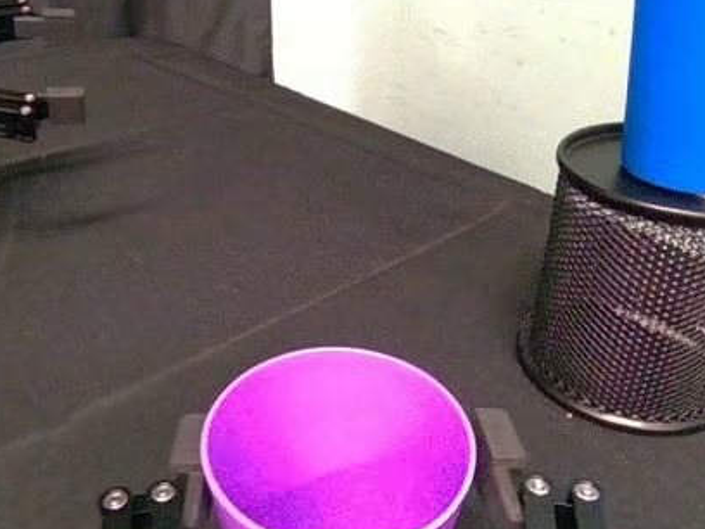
Report the depth value at the spot at pixel (664,40). Answer in cm. Round it. 23
Locate the purple cup and estimate the distance from the camera (cm). (336,465), 18 centimeters
Is it the spot at pixel (595,318) or the spot at pixel (669,216) that's farther from the camera? spot at pixel (595,318)
